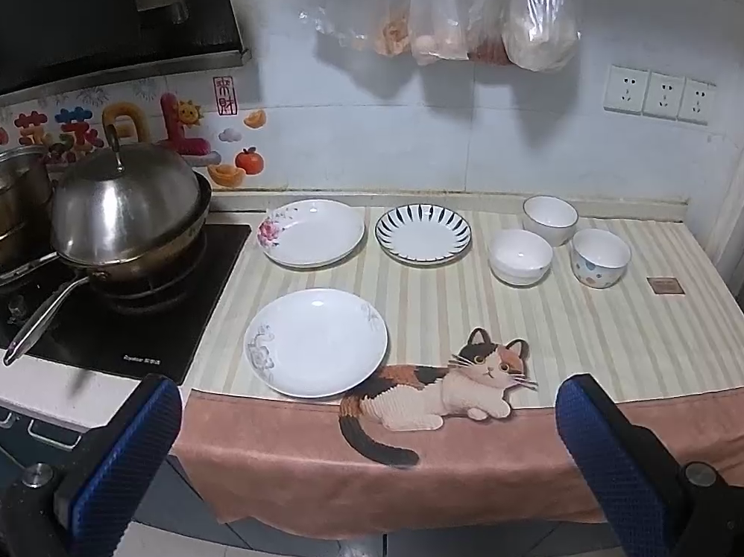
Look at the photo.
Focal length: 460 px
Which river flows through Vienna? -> The Danube flows through Vienna.
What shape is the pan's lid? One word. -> Dome
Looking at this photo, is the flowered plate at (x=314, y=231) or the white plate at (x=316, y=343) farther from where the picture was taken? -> flowered plate
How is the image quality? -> Slightly soft and grainy
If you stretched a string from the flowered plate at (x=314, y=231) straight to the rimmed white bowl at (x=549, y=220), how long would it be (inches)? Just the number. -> 17.6
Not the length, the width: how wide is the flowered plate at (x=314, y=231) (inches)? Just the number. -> 8.1
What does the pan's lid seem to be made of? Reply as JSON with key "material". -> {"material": "metal"}
